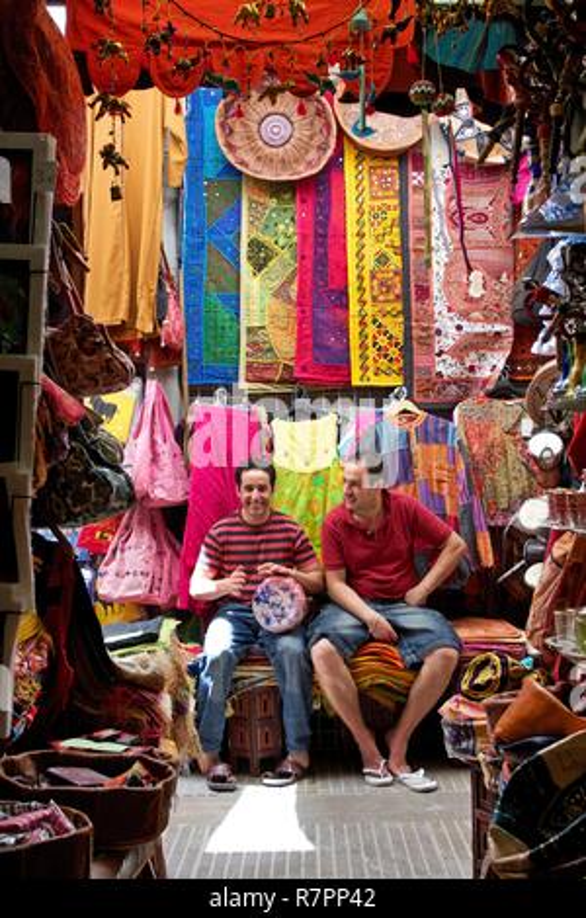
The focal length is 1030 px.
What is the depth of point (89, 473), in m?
2.57
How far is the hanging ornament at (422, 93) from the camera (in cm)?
312.1
